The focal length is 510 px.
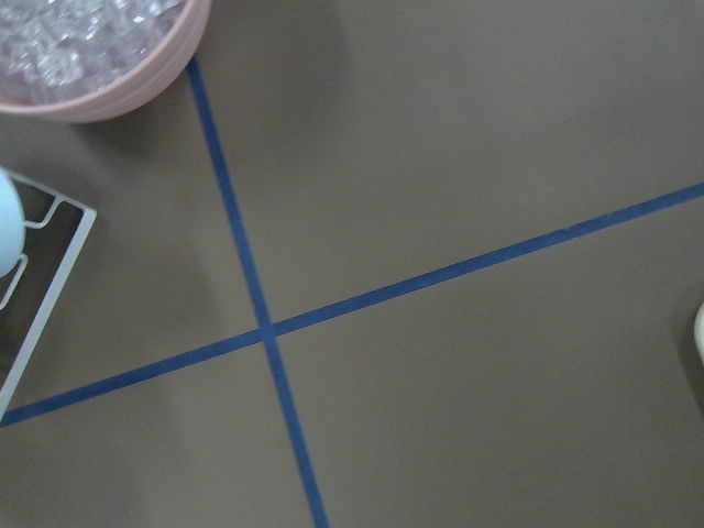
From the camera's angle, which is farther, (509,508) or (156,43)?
(509,508)

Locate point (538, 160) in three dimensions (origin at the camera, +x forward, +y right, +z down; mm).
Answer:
(385, 140, -80)

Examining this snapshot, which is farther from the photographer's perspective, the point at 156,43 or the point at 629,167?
the point at 629,167

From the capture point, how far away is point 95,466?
0.37m

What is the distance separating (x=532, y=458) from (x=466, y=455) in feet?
0.16

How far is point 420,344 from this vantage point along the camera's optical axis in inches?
14.80

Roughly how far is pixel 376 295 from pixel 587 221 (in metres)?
0.17

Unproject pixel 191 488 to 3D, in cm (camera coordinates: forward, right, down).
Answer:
(36.9, -11.6, 16.0)

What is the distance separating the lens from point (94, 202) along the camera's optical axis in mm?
383

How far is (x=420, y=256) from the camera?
38.0 cm

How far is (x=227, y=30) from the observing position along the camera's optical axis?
0.39 meters

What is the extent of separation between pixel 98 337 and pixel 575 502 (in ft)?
1.21

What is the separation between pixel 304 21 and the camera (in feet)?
1.28

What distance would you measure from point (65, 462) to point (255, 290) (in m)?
0.18

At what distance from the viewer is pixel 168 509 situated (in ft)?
1.21

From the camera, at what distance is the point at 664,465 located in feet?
1.21

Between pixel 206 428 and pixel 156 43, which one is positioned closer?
pixel 156 43

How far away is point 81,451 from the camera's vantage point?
1.218 ft

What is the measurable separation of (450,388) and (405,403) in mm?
35

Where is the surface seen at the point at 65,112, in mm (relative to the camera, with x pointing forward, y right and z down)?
(309, -174, -94)

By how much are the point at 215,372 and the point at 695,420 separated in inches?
13.90
